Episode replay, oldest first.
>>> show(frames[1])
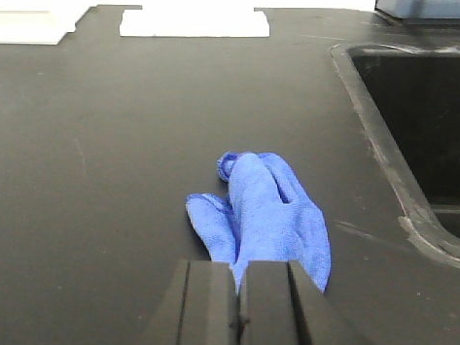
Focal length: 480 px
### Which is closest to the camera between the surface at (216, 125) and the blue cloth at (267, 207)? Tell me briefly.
The blue cloth at (267, 207), by the look of it.

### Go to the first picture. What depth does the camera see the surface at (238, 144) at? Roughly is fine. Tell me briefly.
450 mm, roughly.

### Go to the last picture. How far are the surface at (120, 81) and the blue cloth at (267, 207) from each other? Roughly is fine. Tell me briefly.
It comes to 334 mm.

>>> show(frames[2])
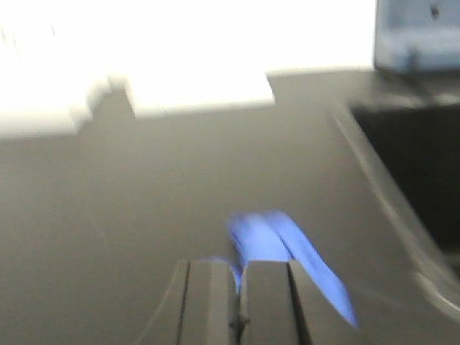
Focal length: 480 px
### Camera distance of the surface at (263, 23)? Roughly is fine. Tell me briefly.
Roughly 822 mm.

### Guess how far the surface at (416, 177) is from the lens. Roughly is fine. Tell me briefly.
Roughly 727 mm.

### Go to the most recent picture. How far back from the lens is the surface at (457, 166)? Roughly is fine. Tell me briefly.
Roughly 717 mm.

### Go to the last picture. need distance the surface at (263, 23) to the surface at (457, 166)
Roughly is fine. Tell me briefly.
About 386 mm, straight-line.

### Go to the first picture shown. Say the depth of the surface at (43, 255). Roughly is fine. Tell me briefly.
About 327 mm from the camera.

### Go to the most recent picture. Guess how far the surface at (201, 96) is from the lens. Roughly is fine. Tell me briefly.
Estimated at 735 mm.

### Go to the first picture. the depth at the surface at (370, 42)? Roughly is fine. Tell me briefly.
690 mm.

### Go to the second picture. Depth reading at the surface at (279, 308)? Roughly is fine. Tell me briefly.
About 98 mm from the camera.

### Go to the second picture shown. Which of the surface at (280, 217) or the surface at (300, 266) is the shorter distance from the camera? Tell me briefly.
The surface at (300, 266) is closer.

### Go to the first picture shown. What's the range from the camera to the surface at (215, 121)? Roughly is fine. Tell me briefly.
It's roughly 487 mm from the lens.

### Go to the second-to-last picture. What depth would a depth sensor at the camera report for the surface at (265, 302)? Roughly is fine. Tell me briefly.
Roughly 97 mm from the viewpoint.

